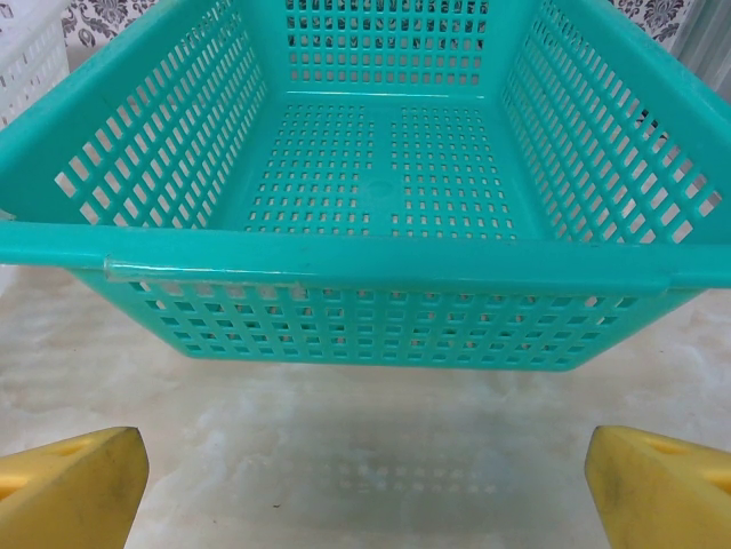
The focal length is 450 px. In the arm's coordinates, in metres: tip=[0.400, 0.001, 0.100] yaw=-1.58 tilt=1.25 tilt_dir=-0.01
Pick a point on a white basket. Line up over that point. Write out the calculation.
White basket: at (34, 63)
Where the gripper would land: below the picture
Error right in the picture ≈ -0.216 m
Error up in the picture ≈ 0.267 m
Picture right, in the arm's axes = (cos(yaw), sin(yaw)) = (cos(-1.58), sin(-1.58)) = (-0.009, -1.000)
Picture up, in the arm's axes = (-sin(yaw), cos(yaw)) = (1.000, -0.009)
Move = error right * picture right + error up * picture up = -0.216 * (-0.009, -1.000) + 0.267 * (1.000, -0.009) = (0.269, 0.214) m
Goal = tip + move = (0.400, 0.001) + (0.269, 0.214) = (0.669, 0.215) m
Length of the move = sqrt(0.269^2 + 0.214^2) = 0.344 m
Lined up to begin with (within 0.02 m)? 0.344 >= 0.02, so no
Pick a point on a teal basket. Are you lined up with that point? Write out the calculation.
Teal basket: at (446, 183)
Where the gripper would land: below the picture
Error right in the picture ≈ 0.055 m
Error up in the picture ≈ 0.227 m
Picture right, in the arm's axes = (cos(yaw), sin(yaw)) = (cos(-1.58), sin(-1.58)) = (-0.009, -1.000)
Picture up, in the arm's axes = (-sin(yaw), cos(yaw)) = (1.000, -0.009)
Move = error right * picture right + error up * picture up = 0.055 * (-0.009, -1.000) + 0.227 * (1.000, -0.009) = (0.227, -0.057) m
Goal = tip + move = (0.400, 0.001) + (0.227, -0.057) = (0.627, -0.056) m
Length of the move = sqrt(0.227^2 + (-0.057)^2) = 0.234 m
Lined up (within 0.02 m)? 0.234 >= 0.02, so no
